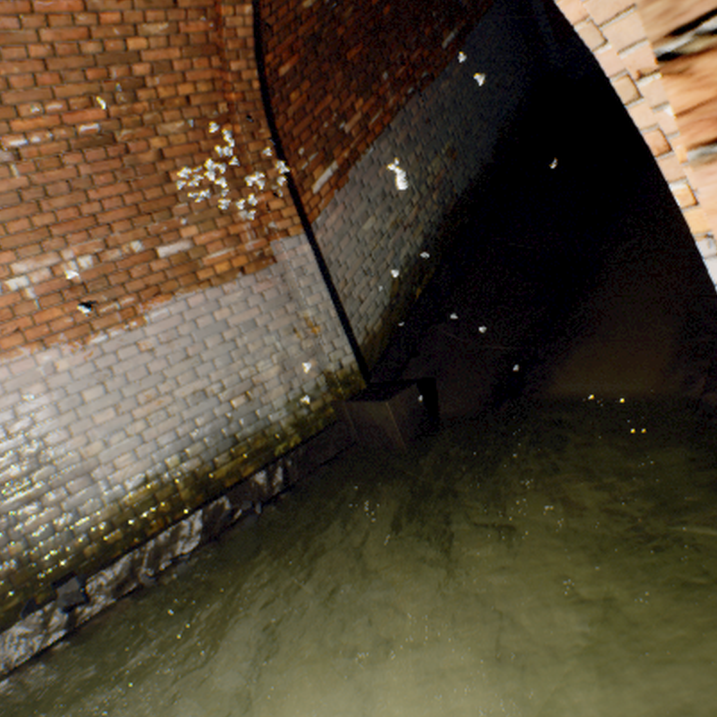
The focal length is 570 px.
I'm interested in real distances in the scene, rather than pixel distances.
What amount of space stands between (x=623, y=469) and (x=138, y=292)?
380cm

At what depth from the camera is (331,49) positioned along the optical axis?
553 centimetres

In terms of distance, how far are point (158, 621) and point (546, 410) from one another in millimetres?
3101

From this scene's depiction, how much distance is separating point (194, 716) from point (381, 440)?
228 cm

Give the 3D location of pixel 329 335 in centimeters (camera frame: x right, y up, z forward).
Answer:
(-24, 24, 537)

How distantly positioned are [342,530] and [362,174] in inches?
136

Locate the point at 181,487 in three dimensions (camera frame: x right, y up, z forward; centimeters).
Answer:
(-134, -96, 492)

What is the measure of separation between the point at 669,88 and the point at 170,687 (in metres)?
4.22

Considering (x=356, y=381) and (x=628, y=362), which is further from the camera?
(x=356, y=381)

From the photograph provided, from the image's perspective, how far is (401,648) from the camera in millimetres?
3444

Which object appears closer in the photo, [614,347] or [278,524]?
[614,347]

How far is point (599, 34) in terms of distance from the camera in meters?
1.15

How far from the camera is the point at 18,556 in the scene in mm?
4389

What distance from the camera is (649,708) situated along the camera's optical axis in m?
2.22

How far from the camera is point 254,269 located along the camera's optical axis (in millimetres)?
5237

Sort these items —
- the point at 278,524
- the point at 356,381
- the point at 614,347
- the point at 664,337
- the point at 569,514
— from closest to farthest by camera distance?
the point at 569,514 < the point at 664,337 < the point at 614,347 < the point at 278,524 < the point at 356,381

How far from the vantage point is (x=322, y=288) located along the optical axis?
5349mm

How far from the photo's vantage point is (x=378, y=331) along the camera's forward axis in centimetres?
591

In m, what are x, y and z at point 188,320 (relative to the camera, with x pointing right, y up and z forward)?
(-1.36, 0.35, 4.95)

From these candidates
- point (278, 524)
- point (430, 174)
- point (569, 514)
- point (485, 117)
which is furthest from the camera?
point (485, 117)

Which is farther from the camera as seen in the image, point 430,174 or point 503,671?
point 430,174

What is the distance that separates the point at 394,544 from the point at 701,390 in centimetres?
234

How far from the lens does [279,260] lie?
5.29m
